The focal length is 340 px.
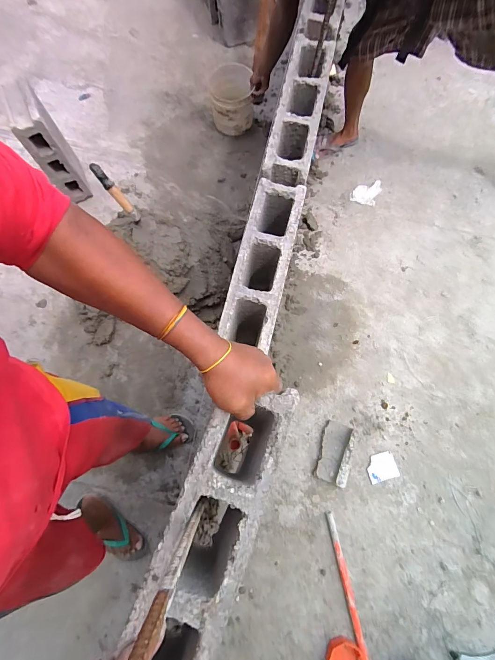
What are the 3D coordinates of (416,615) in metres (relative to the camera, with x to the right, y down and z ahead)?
(0.548, 0.923, 1.106)

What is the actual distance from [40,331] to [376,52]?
1526 millimetres

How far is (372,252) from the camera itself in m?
1.429

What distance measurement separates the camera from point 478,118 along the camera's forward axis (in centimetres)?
163.1

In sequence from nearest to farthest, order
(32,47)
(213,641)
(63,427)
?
(213,641), (63,427), (32,47)

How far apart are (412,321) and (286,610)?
111.3 cm

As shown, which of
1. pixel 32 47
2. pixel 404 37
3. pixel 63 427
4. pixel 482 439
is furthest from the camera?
pixel 32 47

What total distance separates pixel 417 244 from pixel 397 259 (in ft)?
0.386

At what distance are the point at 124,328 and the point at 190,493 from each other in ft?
3.432

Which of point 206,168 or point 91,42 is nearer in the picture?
point 206,168

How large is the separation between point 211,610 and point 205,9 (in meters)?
2.446

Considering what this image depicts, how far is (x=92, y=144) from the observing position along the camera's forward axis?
153.8 centimetres

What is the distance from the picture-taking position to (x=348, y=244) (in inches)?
56.84

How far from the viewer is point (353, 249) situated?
4.718 feet

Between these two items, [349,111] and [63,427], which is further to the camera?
[349,111]

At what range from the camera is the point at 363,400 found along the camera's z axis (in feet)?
4.156

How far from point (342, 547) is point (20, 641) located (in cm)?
101.6

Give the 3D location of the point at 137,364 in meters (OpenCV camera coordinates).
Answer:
(-0.418, 0.132, 1.298)

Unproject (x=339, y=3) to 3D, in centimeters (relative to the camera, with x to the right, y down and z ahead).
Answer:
(21.5, -76.3, 80.0)

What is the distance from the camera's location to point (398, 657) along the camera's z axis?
107.8cm

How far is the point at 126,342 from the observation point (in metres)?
1.314

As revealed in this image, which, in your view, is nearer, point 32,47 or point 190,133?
point 190,133

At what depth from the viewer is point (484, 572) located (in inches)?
44.96
